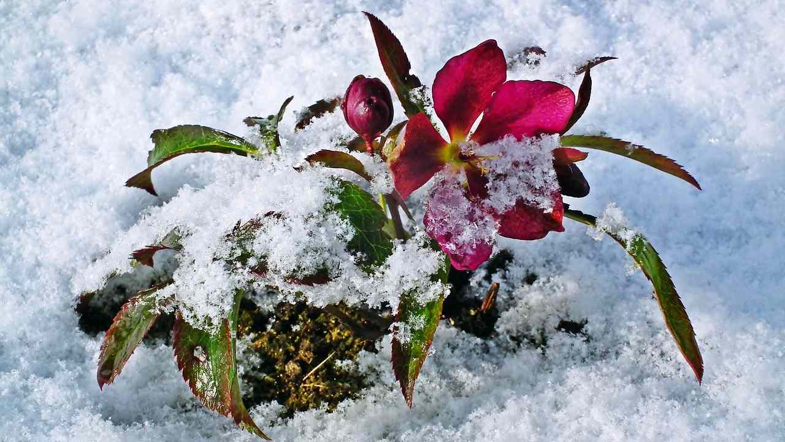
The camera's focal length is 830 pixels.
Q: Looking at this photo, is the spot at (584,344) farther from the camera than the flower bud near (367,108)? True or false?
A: True
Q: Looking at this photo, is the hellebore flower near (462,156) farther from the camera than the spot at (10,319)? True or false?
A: False
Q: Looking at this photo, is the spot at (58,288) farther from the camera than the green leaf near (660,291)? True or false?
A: True
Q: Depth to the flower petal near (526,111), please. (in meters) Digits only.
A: 0.241
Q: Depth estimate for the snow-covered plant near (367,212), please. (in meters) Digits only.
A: 0.260
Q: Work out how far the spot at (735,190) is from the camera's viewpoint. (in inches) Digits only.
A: 13.5
